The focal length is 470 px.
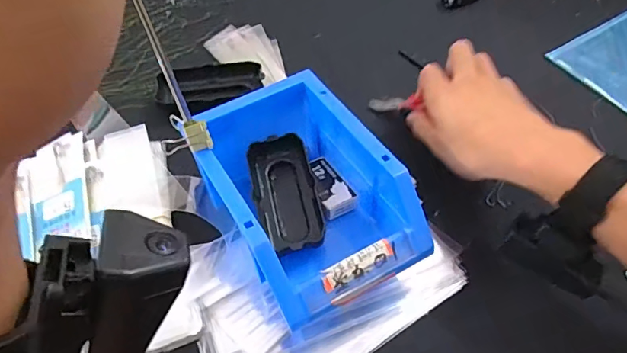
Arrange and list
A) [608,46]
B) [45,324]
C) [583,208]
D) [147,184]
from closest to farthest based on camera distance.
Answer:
[45,324], [583,208], [147,184], [608,46]

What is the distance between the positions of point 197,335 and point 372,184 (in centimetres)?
18.2

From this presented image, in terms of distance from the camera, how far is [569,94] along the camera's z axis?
0.528 metres

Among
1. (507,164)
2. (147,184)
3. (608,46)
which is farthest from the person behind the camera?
(608,46)

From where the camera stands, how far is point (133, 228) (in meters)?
0.159

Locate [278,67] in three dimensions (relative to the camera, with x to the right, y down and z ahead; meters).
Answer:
(-0.040, -0.121, 0.541)

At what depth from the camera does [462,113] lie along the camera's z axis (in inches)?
14.91

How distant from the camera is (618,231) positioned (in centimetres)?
29.8

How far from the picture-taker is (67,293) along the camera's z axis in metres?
0.145

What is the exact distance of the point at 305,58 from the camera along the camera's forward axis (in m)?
0.570

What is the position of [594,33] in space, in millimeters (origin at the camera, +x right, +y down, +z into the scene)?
(341, -171, 589)

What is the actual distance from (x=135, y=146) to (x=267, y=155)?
128 mm

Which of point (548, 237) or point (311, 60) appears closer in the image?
point (548, 237)

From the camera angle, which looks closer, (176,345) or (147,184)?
(176,345)

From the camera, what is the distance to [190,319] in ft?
1.165

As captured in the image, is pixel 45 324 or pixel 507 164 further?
pixel 507 164

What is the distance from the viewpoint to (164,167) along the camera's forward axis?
1.465ft

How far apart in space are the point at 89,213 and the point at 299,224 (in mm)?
181

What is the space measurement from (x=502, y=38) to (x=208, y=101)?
1.196ft

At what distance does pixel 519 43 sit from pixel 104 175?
49.5 centimetres

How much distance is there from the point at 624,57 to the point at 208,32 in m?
0.496

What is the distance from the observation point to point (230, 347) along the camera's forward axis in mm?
343

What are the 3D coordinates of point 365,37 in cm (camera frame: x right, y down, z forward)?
(6.3, -16.8, 59.6)
